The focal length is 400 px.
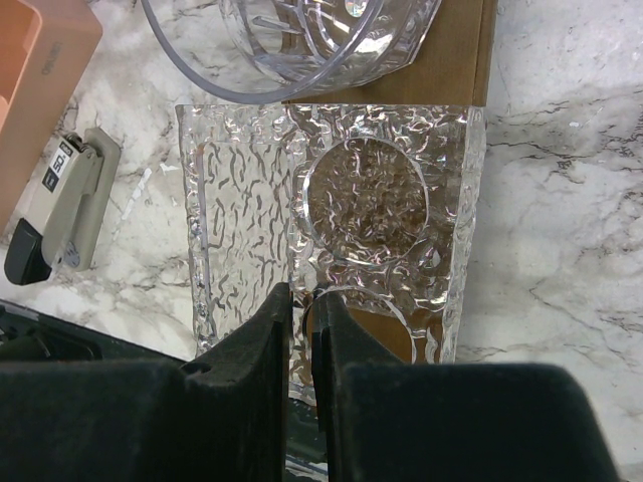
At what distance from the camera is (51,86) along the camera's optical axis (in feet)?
0.977

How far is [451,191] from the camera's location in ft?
0.440

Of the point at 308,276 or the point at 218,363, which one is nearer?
the point at 218,363

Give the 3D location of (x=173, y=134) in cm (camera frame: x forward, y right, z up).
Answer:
(28.4, -10.8, 7.8)

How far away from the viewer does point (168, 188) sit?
302mm

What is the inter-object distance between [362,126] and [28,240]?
31.4 centimetres

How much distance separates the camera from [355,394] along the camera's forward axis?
0.033 m

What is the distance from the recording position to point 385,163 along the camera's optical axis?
134mm

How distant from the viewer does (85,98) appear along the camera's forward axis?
31.4cm

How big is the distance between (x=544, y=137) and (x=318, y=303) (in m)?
0.140

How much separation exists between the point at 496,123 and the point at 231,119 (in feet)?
0.418

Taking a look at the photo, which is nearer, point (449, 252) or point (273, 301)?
point (273, 301)

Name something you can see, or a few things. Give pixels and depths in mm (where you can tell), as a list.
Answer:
- textured tumbler [291,68]
- tray [447,60]: 168 mm

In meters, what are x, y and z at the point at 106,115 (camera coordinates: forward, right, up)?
(0.309, -0.171, 0.100)

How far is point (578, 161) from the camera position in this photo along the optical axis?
7.08 inches

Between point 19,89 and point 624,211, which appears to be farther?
point 19,89

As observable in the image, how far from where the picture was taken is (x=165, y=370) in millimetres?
34

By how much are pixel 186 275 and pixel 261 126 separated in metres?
0.217
